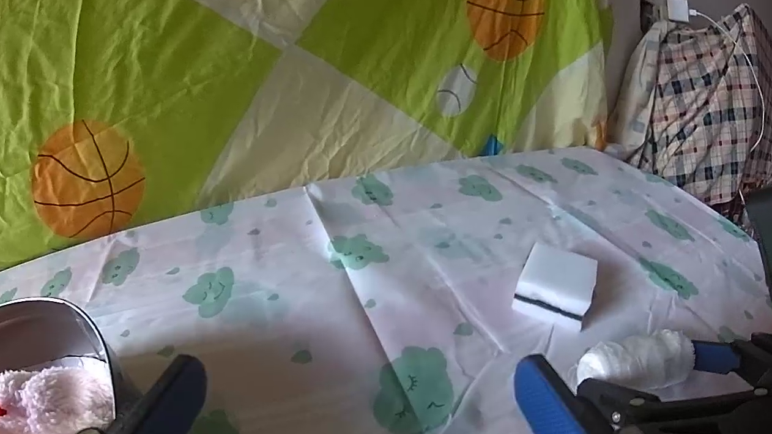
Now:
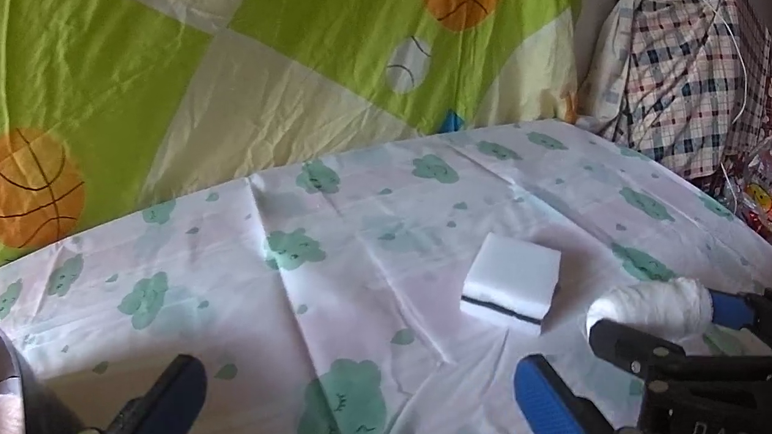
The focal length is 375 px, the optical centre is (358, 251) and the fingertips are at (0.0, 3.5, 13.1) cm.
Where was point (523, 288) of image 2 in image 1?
[567, 289]
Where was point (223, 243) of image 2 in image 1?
[287, 245]
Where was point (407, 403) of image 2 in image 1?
[471, 385]
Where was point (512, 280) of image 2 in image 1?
[558, 281]
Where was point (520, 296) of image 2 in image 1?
[565, 295]
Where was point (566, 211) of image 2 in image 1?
[599, 229]
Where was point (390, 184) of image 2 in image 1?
[440, 200]
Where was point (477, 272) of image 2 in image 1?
[528, 274]
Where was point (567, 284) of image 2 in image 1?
[602, 291]
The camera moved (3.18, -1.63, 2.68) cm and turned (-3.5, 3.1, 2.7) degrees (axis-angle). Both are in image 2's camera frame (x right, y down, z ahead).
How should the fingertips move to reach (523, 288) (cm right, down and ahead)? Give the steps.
Match in image 1: (567, 289)
Lens distortion: large, but it mostly cancels out here
Corrected for the turn = (567, 289) rotated by (3.5, -3.1, -2.7) degrees = (541, 256)
Disparity in y = 256 - 288 = -32 px
Pixels from centre = 256 - 251 = 5 px
Depth = (focal length * move down - pixels from centre * move ahead) / disparity = (375 * (-1.63) - 5 * 2.68) / (-32) = (-611.25 - 13.4) / (-32) = -624.65 / (-32) = 19.5 cm
Right of the camera: about 9.2 cm
Down from the camera: about 2.1 cm
Offset = (right, down, depth) - fingertips = (9.2, 2.1, 19.5) - (0.0, 3.5, 13.1) = (9.2, -1.4, 6.4) cm
Between the fingers? no
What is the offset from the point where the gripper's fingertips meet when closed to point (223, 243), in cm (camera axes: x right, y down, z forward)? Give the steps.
Match in image 1: (287, 245)
Lens distortion: too large to triangulate
Depth by eye: about 30.7 cm
Right of the camera: about -11.6 cm
Down from the camera: about -0.7 cm
Offset = (right, down, depth) - fingertips = (-11.6, -0.7, 30.7) - (0.0, 3.5, 13.1) = (-11.6, -4.2, 17.6) cm
Between the fingers? no
